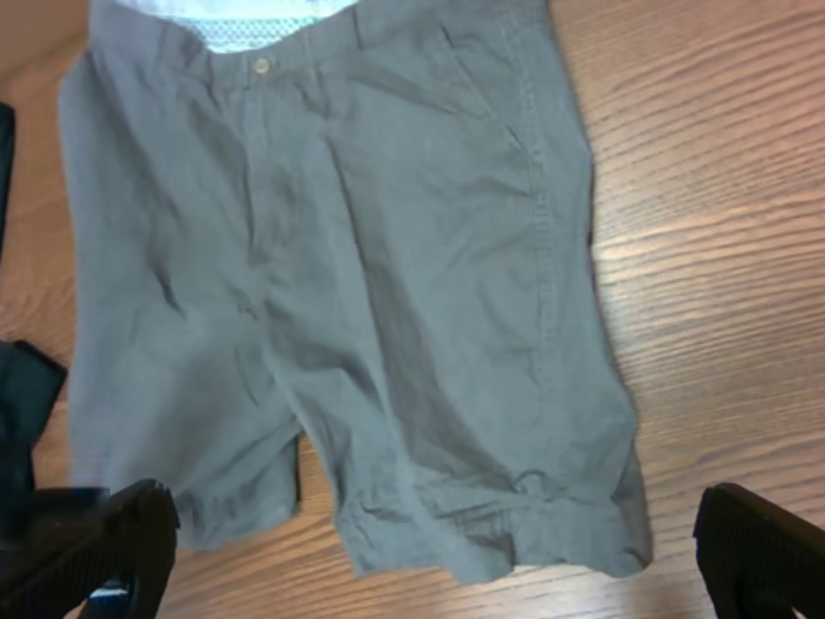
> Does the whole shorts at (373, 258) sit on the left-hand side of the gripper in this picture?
Yes.
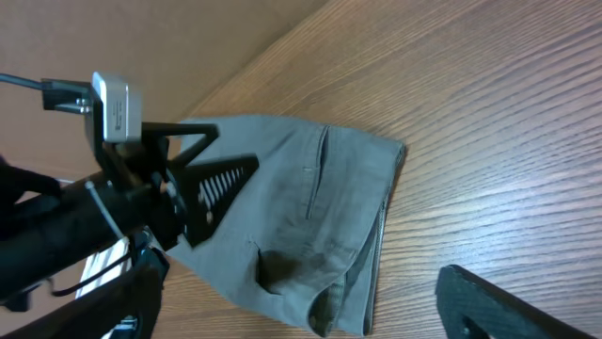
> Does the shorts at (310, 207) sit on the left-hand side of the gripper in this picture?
No.
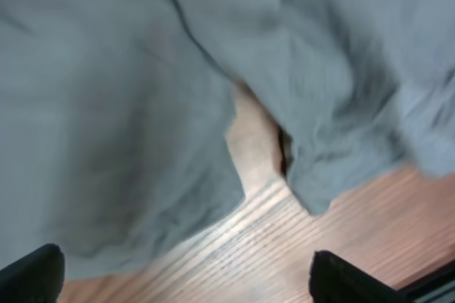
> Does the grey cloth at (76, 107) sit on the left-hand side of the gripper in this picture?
Yes.
